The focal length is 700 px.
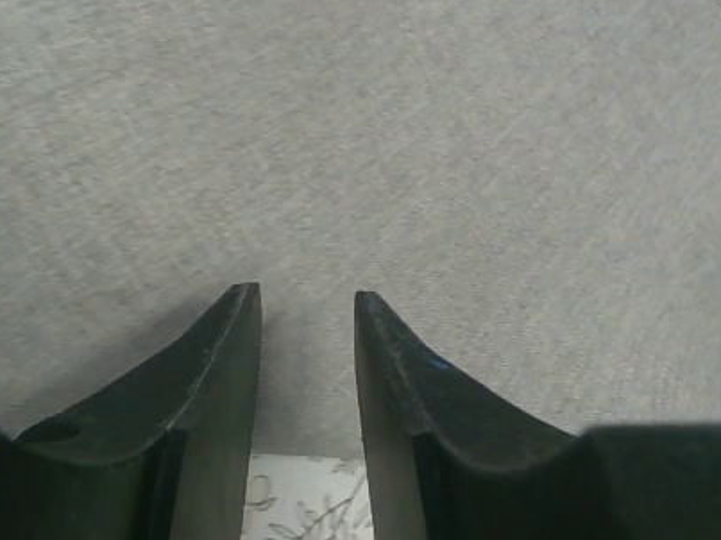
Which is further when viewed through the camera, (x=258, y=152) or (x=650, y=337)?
(x=650, y=337)

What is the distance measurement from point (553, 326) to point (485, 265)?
0.036 meters

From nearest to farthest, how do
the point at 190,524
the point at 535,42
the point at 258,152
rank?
the point at 190,524 → the point at 258,152 → the point at 535,42

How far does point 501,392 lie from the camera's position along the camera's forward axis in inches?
8.63

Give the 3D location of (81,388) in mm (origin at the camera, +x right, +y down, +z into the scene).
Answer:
(-58, 25, 143)

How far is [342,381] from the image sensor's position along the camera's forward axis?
0.601 ft

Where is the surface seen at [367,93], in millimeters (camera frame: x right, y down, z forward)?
(2, -49, 195)

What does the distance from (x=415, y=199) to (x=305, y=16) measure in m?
0.060

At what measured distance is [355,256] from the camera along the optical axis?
0.188 metres

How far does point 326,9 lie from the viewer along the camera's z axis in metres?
0.188

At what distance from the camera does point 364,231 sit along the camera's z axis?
191 millimetres

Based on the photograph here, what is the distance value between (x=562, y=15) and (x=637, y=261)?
0.095 metres

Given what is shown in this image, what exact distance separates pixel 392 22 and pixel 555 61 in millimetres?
75

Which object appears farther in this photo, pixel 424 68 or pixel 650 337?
pixel 650 337

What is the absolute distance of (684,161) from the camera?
0.978ft

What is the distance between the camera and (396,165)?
0.654 ft

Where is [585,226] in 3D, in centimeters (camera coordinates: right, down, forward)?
(7.9, -1.6, 25.2)

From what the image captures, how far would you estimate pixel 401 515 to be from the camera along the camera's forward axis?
0.243 ft

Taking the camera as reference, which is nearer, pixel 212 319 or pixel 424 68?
pixel 212 319

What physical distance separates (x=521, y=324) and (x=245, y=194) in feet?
0.341

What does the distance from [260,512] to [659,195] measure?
20.2 cm

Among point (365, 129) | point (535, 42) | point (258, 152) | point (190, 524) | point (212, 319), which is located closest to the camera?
point (190, 524)

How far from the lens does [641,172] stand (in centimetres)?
27.7
